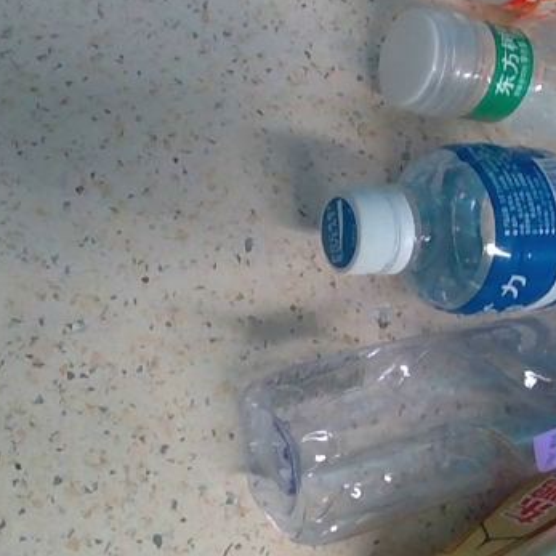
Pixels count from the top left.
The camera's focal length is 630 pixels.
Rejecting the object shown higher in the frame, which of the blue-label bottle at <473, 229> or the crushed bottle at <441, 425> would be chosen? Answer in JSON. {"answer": "the crushed bottle"}
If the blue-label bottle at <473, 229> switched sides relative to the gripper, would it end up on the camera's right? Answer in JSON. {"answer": "no"}
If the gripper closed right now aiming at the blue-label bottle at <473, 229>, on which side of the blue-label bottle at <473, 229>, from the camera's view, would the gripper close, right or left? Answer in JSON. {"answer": "left"}
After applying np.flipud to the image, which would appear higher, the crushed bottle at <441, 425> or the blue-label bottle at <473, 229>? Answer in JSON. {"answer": "the crushed bottle"}
